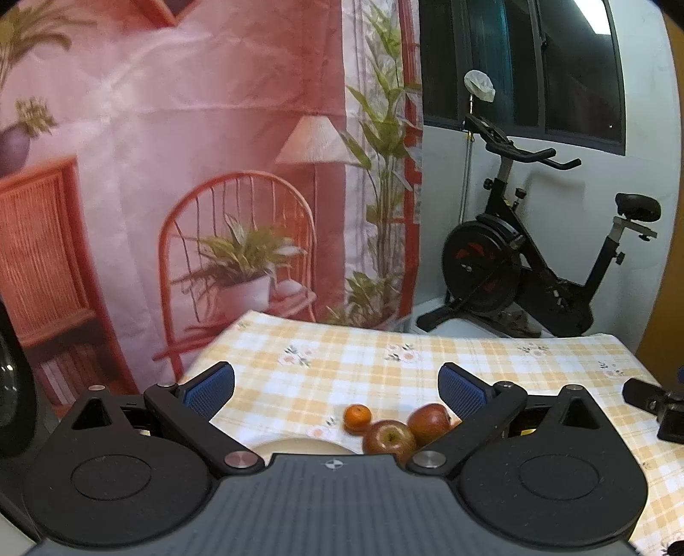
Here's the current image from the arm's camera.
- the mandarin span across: 0.038 meters
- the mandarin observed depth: 0.390 meters
